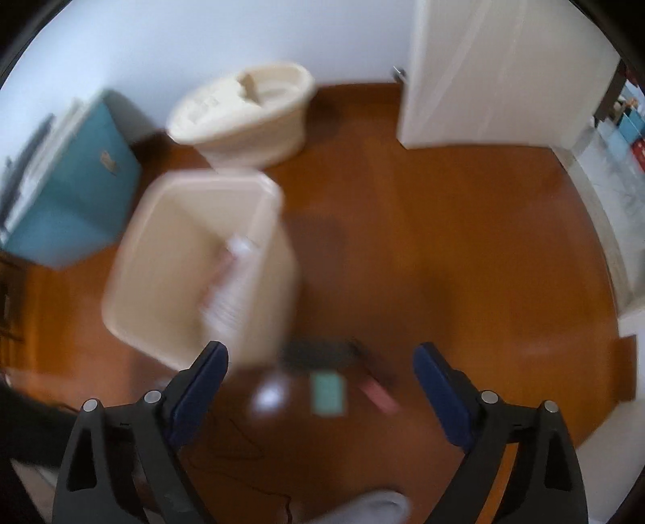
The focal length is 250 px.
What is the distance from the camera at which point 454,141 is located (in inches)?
23.04

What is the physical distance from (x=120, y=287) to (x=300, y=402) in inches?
14.82

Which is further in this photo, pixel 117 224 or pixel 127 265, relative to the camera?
pixel 117 224

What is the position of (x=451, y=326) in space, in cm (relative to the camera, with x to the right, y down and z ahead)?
(27.8, 10.2, 46.7)

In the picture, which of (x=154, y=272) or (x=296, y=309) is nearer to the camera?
(x=154, y=272)

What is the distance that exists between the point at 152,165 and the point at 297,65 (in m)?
0.624

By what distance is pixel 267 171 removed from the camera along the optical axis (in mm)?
620

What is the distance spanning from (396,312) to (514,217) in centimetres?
46.7

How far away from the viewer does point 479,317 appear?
0.466 m

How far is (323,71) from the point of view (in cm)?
56.3

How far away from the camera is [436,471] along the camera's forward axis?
1.213 ft

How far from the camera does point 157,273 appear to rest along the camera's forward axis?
32.3cm

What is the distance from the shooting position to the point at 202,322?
0.444 m

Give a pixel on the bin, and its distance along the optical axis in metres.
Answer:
(170,241), 0.340 metres

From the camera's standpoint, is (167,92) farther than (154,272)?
Yes

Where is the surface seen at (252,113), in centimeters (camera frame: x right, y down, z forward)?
(-14.8, -36.1, 44.3)

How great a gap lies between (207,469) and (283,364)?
334 millimetres

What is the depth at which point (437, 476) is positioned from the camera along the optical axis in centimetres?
36.5
